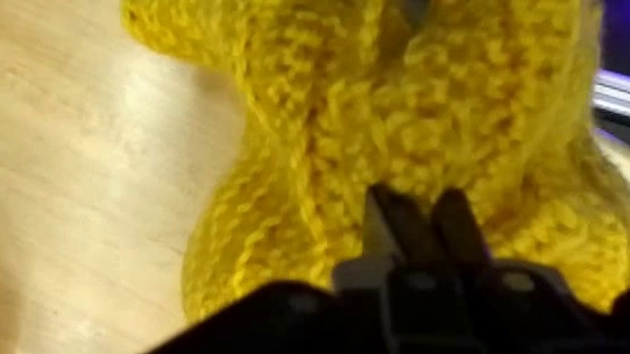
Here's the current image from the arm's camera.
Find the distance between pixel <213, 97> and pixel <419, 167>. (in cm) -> Estimated: 25.1 cm.
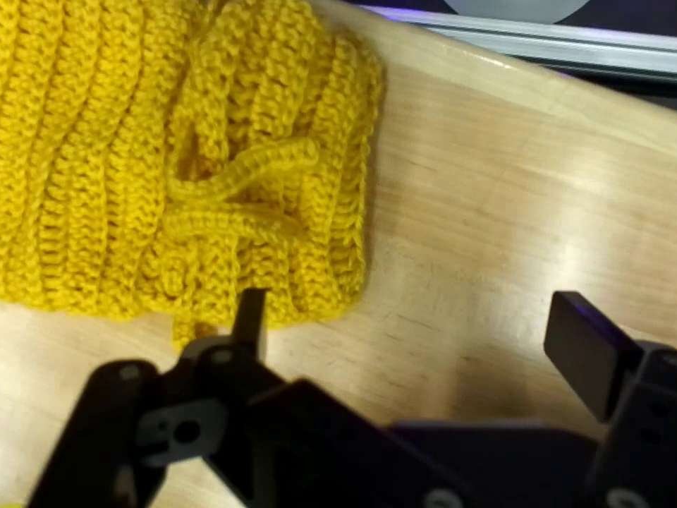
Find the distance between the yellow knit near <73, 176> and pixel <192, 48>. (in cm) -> Estimated: 8.1 cm.
